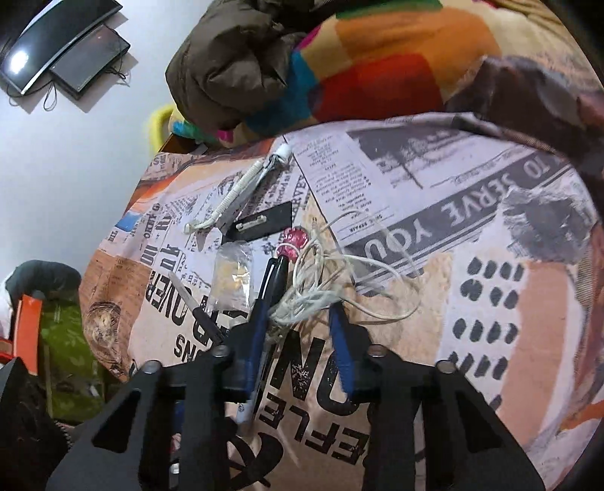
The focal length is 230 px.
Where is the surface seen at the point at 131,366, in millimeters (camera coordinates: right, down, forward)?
(-235, 168, 241)

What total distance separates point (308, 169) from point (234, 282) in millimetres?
114

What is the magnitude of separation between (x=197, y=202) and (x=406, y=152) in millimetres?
250

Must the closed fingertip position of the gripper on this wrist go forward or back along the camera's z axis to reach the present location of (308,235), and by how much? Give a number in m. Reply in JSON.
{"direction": "forward", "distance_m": 0.036}

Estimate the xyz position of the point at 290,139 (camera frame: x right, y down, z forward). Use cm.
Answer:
(-0.4, -11.7, 22.8)

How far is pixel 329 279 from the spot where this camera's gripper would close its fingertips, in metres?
0.031

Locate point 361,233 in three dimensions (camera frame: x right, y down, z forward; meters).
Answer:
(0.043, -0.011, 0.146)

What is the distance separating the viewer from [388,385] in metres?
0.061

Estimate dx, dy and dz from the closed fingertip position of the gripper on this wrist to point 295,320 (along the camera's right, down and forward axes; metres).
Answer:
(-0.001, 0.006, 0.006)

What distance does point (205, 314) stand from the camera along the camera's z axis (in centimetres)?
18.0

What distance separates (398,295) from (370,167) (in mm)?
98

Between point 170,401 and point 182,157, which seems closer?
point 170,401

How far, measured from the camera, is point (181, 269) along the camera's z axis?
0.236 m

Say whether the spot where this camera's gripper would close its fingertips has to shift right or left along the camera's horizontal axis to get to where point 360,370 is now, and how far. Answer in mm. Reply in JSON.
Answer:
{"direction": "right", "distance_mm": 22}

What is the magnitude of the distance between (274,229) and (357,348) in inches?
4.72

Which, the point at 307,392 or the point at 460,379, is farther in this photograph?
the point at 307,392

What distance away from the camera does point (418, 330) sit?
0.105m

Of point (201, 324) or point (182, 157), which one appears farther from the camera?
point (182, 157)

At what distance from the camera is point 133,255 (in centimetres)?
33.8

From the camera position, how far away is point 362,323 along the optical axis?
0.403 feet

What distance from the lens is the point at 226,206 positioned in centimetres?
22.8

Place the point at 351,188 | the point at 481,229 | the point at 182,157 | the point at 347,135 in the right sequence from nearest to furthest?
1. the point at 481,229
2. the point at 351,188
3. the point at 347,135
4. the point at 182,157

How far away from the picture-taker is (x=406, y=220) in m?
0.133

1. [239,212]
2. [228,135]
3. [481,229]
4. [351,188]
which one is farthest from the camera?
[228,135]

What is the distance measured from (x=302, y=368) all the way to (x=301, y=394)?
1.7 cm

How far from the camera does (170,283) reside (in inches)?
9.56

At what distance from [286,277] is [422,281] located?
84 mm
